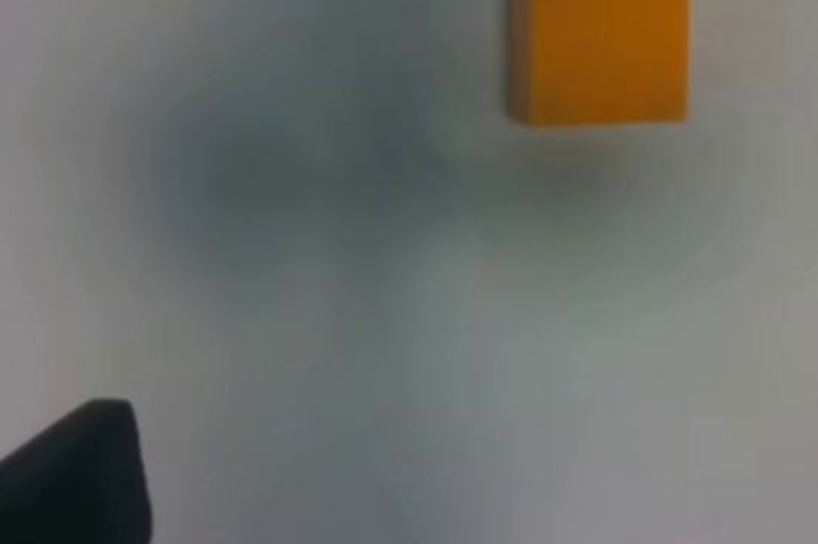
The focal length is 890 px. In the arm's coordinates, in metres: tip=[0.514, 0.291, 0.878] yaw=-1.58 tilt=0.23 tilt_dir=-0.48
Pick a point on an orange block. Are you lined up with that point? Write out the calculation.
Orange block: at (599, 30)
Where the gripper would land: (440, 216)
Offset right in the image ≈ 0.039 m
Offset up in the image ≈ 0.053 m
Image right, in the arm's axes = (cos(yaw), sin(yaw)) = (cos(-1.58), sin(-1.58)) = (-0.009, -1.000)
Image up, in the arm's axes = (-sin(yaw), cos(yaw)) = (1.000, -0.009)
Move = offset right · image right + offset up · image up = 0.039 · (-0.009, -1.000) + 0.053 · (1.000, -0.009) = (0.053, -0.039) m
Target = tip + move = (0.514, 0.291) + (0.053, -0.039) = (0.567, 0.252) m
Distance to move = √(0.053² + (-0.039)²) = 0.066 m
Lined up (within 0.02 m)? 0.066 ≥ 0.02, so no
